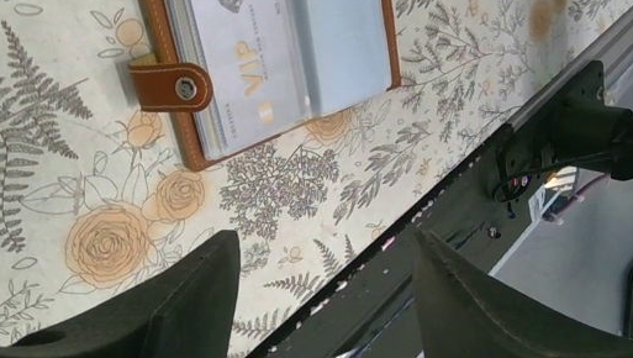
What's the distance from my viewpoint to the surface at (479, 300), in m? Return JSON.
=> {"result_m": 0.091}
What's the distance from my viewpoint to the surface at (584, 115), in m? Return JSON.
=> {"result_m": 0.477}
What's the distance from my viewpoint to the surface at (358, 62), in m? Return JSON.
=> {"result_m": 0.315}
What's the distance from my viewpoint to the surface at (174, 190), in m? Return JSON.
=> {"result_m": 0.270}
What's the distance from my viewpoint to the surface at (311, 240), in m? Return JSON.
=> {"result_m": 0.340}
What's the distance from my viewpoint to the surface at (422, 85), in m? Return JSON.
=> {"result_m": 0.378}
